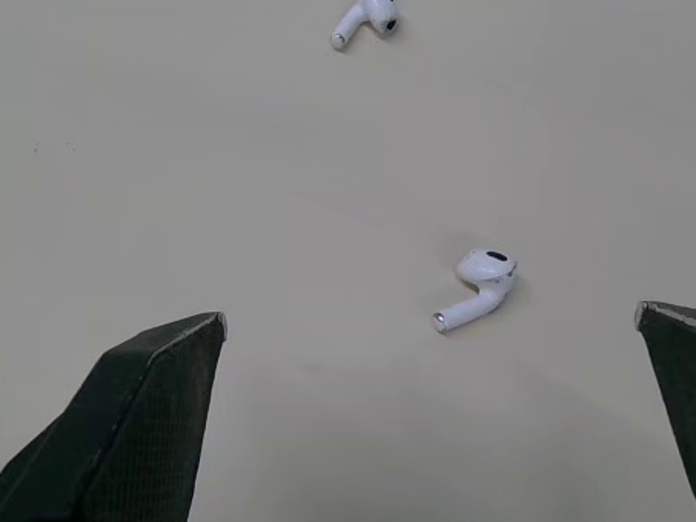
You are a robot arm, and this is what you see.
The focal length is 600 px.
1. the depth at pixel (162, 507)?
7.4 cm
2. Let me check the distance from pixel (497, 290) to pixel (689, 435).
9.8 cm
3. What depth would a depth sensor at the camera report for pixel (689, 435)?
8.3 cm
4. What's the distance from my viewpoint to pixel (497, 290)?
18.0 cm
